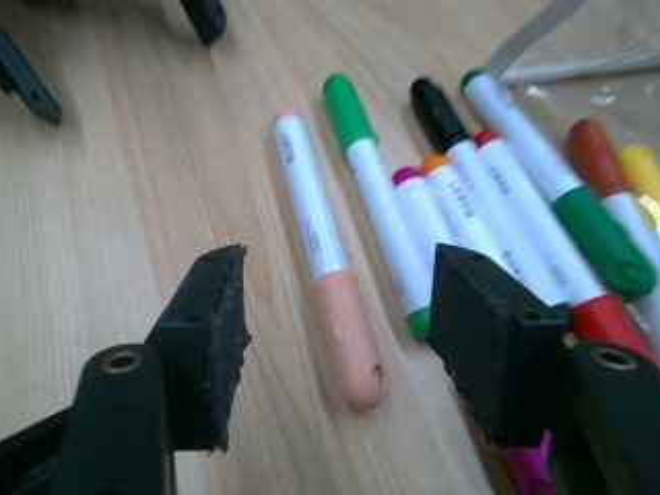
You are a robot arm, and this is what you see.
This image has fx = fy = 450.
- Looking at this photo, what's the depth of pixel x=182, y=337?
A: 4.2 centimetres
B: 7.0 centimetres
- B
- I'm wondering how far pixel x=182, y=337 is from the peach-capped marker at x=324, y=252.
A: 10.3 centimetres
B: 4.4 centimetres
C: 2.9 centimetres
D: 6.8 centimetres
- A
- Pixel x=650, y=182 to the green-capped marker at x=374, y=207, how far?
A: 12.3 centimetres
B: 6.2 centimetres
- A
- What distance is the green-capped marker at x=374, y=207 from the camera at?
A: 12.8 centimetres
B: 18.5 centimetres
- B
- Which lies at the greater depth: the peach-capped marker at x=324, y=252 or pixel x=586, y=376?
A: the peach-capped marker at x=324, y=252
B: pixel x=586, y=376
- A
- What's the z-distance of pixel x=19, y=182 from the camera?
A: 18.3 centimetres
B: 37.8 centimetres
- A
